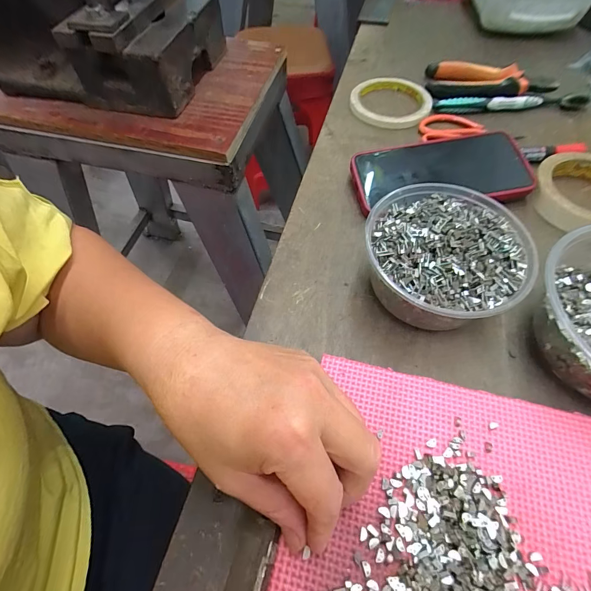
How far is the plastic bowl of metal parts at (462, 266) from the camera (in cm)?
26.4
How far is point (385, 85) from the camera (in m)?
0.425
